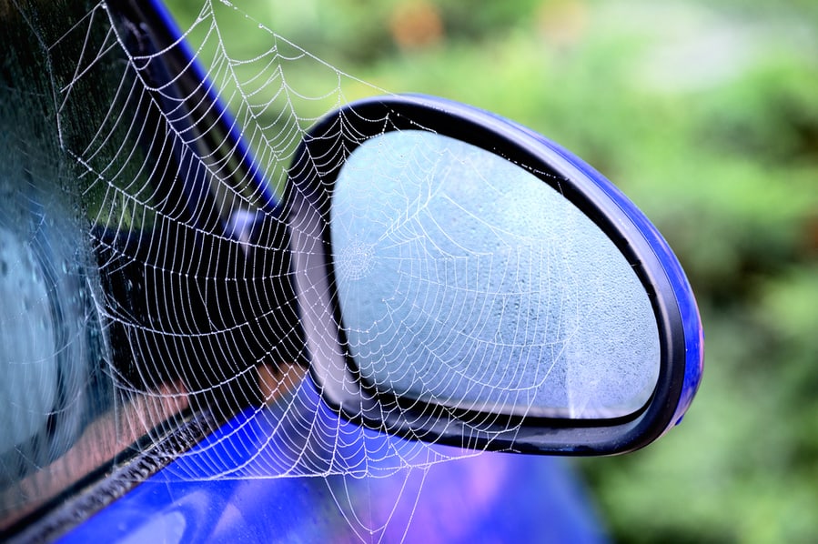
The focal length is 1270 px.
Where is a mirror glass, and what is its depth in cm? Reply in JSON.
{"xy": [483, 286], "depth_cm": 58.3}
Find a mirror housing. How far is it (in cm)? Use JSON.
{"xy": [449, 408], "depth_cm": 60.1}
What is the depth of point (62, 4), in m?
0.506
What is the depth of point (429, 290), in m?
0.601
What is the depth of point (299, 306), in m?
0.595
